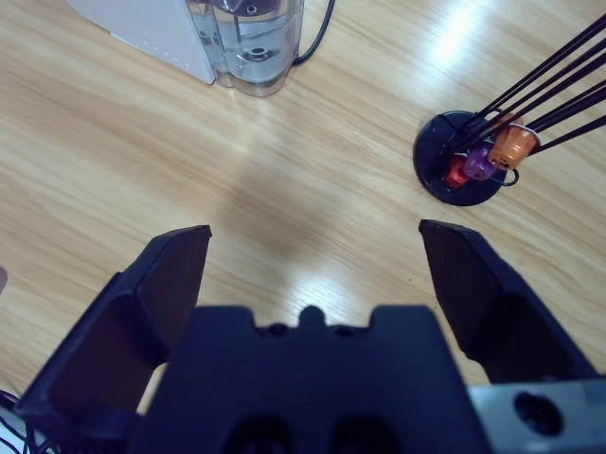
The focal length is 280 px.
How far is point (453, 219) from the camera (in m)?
0.322
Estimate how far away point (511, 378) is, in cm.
7.3
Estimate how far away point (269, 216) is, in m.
0.303
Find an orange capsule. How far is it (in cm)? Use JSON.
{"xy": [516, 142], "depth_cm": 22.1}
